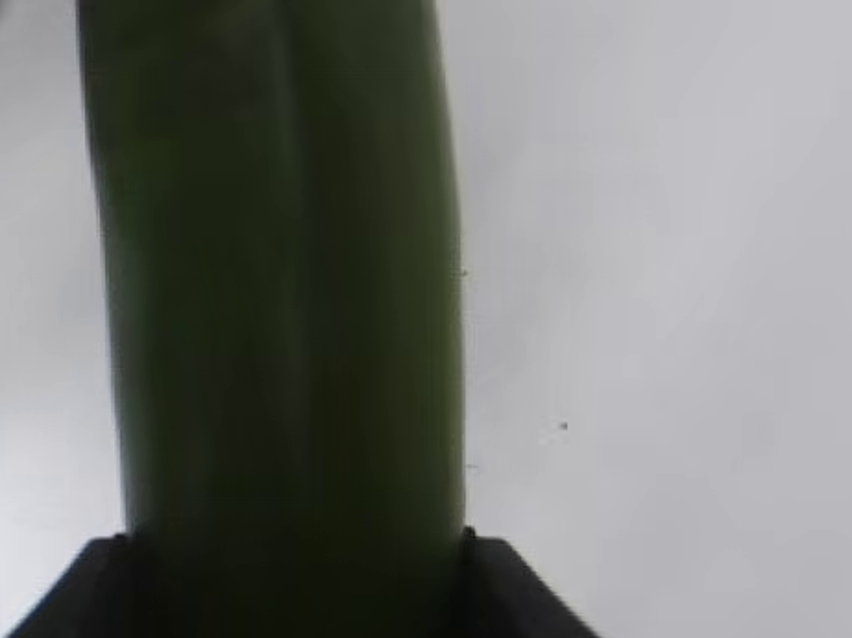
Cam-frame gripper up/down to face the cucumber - Up
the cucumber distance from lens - 9.5cm
